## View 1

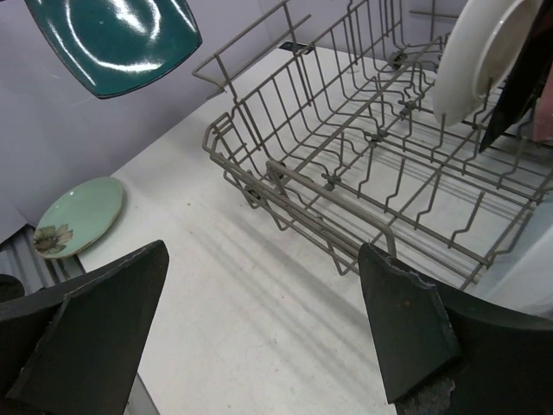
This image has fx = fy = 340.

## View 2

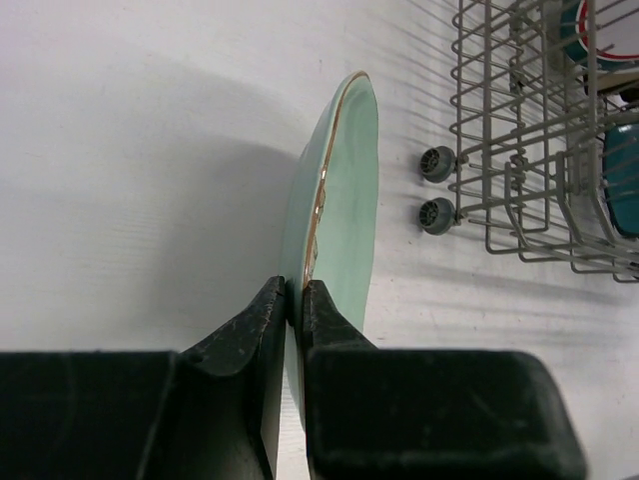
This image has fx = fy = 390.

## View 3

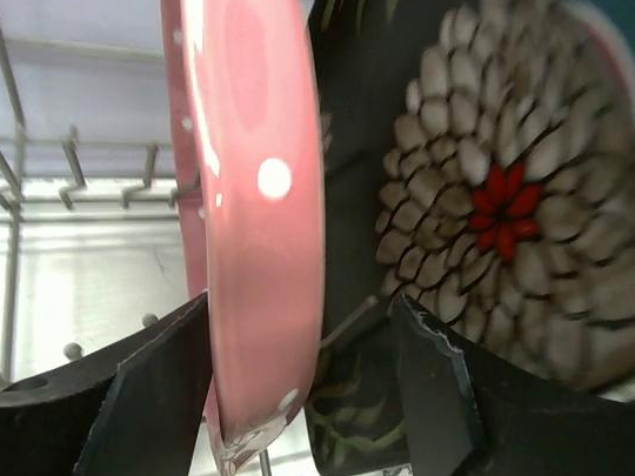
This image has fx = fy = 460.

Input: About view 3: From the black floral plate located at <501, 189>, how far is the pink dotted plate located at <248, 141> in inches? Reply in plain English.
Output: Roughly 3.1 in in a straight line.
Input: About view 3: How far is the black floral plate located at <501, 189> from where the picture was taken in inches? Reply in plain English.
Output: 5.1 in or so.
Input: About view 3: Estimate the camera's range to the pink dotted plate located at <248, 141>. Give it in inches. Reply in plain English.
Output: Around 3.3 in.
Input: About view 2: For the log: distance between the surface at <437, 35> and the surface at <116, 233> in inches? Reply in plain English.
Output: About 15.6 in apart.
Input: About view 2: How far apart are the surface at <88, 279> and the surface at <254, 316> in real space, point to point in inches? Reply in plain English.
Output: About 7.0 in.
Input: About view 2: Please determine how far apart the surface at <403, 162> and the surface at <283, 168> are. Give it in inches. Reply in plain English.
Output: Estimated: 5.3 in.
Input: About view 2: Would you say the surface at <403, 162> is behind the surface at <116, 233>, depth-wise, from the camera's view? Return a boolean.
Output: true
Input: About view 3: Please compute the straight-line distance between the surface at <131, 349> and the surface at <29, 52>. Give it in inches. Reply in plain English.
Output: Straight line: 8.5 in.
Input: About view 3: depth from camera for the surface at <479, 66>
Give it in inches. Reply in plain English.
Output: Looks like 5.3 in.
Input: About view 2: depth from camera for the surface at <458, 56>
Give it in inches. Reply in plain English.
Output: Somewhere near 16.6 in.
